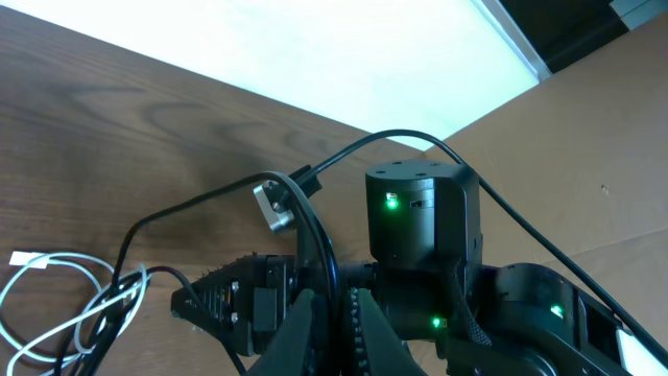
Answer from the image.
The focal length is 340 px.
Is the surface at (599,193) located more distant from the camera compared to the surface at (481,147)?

no

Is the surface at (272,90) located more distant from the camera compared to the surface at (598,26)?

no

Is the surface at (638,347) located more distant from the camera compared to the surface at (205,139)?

no

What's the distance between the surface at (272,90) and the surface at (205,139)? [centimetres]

18.6 cm

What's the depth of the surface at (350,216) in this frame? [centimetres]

66.9 cm

